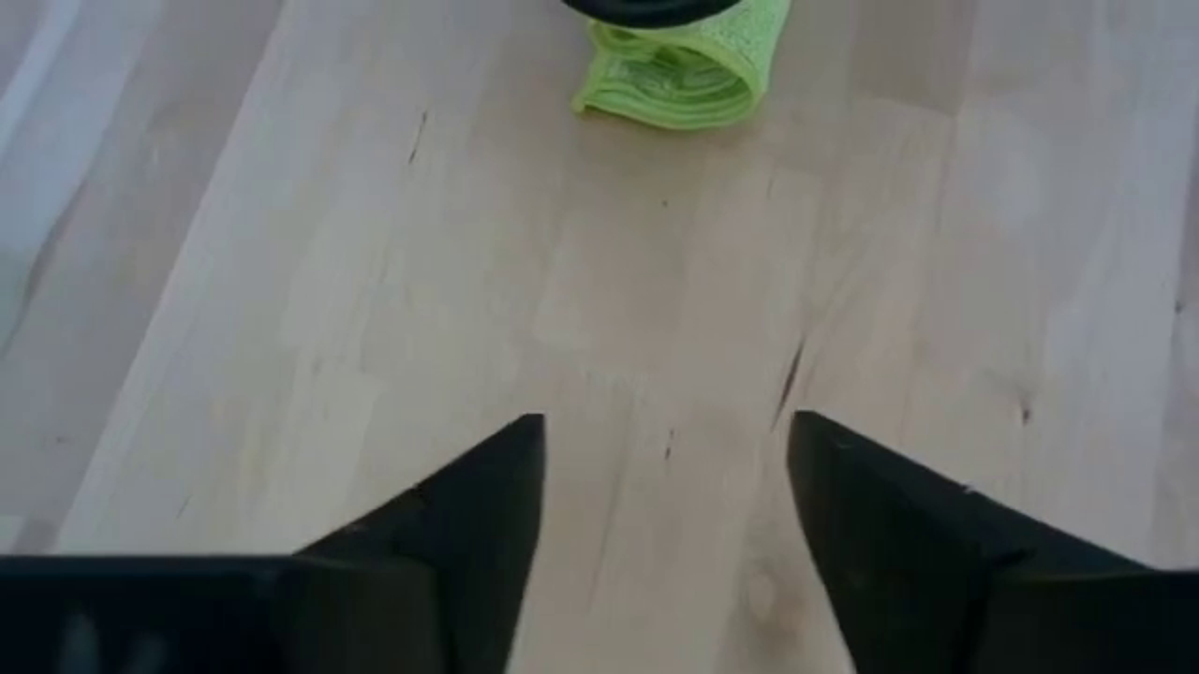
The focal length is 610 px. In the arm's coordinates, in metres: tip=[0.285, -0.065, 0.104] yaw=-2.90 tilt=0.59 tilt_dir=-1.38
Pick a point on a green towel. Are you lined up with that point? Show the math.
Green towel: at (680, 77)
Where the gripper would land: (624, 470)
Offset right in the image: about 0.022 m
Offset up in the image: about 0.143 m
Image right, in the arm's axes = (cos(yaw), sin(yaw)) = (cos(-2.90), sin(-2.90)) = (-0.971, -0.239)
Image up, in the arm's axes = (-sin(yaw), cos(yaw)) = (0.239, -0.971)
Move = offset right * image right + offset up * image up = 0.022 * (-0.971, -0.239) + 0.143 * (0.239, -0.971) = (0.013, -0.144) m
New position = tip + move = (0.285, -0.065) + (0.013, -0.144) = (0.298, -0.209) m
Distance to move = sqrt(0.013^2 + (-0.144)^2) = 0.145 m
Lined up (within 0.02 m)? 0.145 >= 0.02, so no
